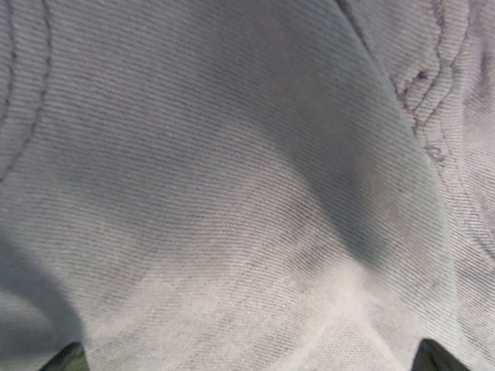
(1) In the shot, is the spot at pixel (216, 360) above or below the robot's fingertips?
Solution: below
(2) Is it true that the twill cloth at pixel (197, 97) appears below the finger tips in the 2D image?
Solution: no
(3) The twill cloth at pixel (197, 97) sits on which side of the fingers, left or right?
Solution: left
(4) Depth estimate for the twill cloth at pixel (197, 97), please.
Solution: 0.092 m
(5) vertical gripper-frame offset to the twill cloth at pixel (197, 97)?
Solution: up: 0.059 m
